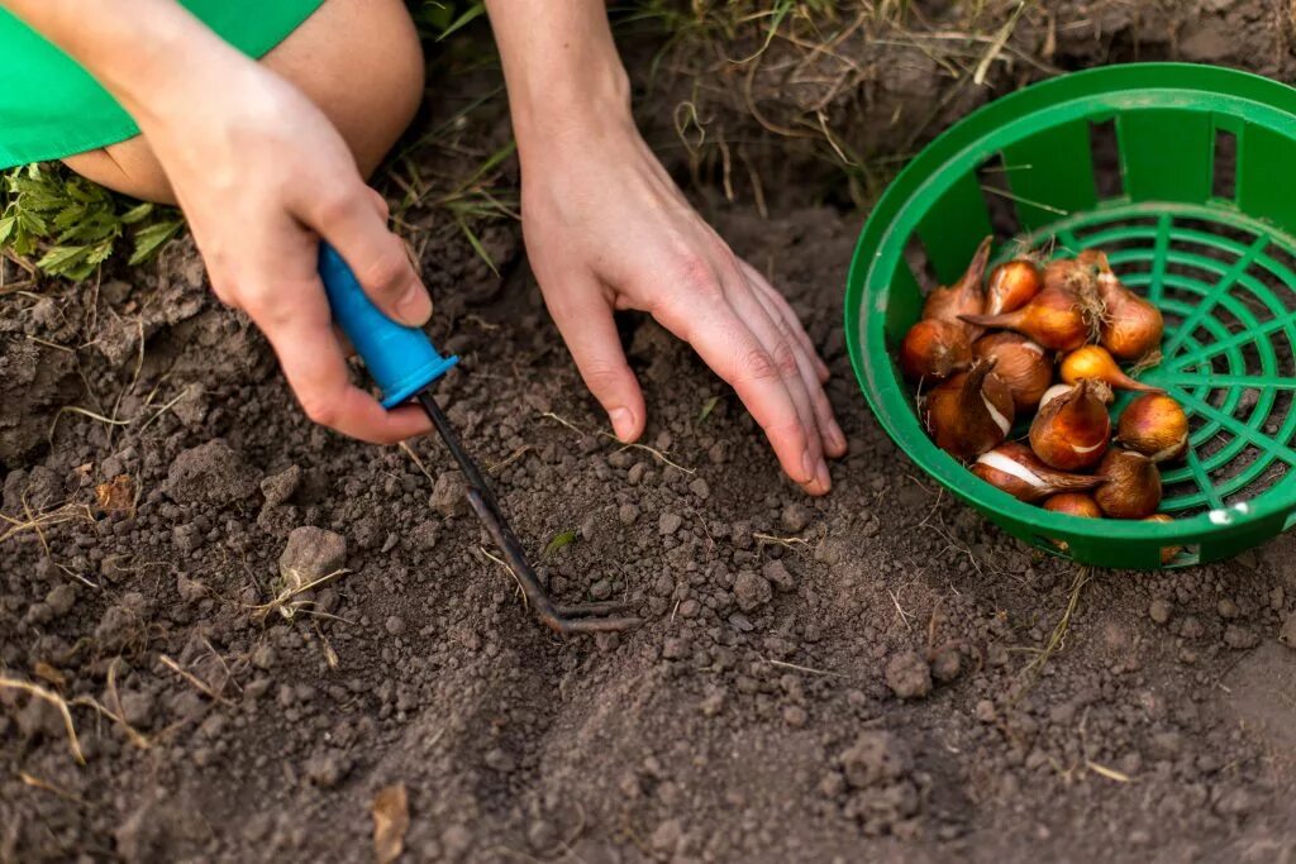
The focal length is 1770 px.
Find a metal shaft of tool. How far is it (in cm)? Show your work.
Location: (514, 548)
Endpoints: (415, 397), (589, 631)
Apparent span = sqrt((589 - 415)^2 + (631 - 397)^2) = 292 px
Actual span ≈ 10.7 cm
Distance from the camera = focal length * actual span / apparent span = 1770 * 10.7 / 292 = 64.9 cm
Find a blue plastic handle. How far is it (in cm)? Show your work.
Location: (380, 335)
Endpoints: (320, 244), (423, 387)
Apparent span = sqrt((423 - 320)^2 + (387 - 244)^2) = 176 px
Actual span ≈ 5.8 cm
Distance from the camera = focal length * actual span / apparent span = 1770 * 5.8 / 176 = 58.3 cm
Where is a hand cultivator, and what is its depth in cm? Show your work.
Location: (414, 380)
Endpoints: (320, 248), (585, 633)
Apparent span = sqrt((585 - 320)^2 + (633 - 248)^2) = 467 px
Actual span ≈ 15.4 cm
Distance from the camera = focal length * actual span / apparent span = 1770 * 15.4 / 467 = 58.4 cm
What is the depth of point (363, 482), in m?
0.707
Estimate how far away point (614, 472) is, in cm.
71.1
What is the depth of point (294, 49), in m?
0.700
